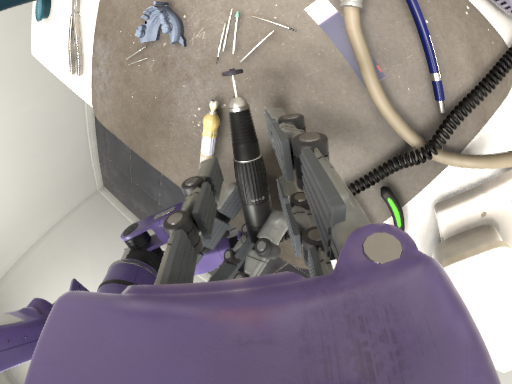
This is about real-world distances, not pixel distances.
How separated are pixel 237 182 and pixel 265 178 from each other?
2.3 cm

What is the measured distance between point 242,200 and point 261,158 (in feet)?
0.13

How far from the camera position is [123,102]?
276 millimetres

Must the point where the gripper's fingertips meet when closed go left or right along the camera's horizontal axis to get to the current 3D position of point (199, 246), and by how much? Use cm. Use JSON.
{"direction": "left", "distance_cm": 2.3}

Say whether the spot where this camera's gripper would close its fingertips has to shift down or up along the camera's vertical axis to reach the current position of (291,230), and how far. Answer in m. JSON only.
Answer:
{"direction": "down", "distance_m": 0.033}

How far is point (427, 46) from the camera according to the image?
100mm

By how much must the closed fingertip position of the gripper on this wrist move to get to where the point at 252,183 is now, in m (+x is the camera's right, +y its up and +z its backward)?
(0.004, -0.004, -0.024)

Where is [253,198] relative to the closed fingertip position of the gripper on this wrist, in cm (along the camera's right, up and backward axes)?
(0.4, -1.6, -3.1)

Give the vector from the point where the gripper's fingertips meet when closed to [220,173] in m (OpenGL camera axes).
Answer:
(-0.020, 0.003, -0.014)

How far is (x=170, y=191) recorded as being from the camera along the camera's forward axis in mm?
1715

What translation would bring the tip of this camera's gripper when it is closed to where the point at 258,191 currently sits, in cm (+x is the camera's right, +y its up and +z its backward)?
(0.8, -1.0, -2.9)

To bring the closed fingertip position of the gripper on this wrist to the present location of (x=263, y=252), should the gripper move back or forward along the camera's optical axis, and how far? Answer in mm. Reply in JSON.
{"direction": "forward", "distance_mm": 32}

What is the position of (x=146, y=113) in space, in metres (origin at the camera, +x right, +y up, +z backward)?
(-0.154, 0.111, -0.268)

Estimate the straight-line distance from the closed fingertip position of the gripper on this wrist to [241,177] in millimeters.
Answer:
24

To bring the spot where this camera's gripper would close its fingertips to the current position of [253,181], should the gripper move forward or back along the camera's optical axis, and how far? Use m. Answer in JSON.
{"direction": "forward", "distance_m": 0.024}

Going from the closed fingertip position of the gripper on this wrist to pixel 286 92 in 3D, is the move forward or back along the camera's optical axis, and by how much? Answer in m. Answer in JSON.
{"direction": "forward", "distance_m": 0.035}

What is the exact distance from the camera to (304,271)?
1567mm

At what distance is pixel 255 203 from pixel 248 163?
0.04 metres

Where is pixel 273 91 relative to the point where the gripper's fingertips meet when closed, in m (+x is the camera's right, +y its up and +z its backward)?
(0.022, 0.081, -0.039)

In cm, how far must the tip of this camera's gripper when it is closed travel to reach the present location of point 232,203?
5.7
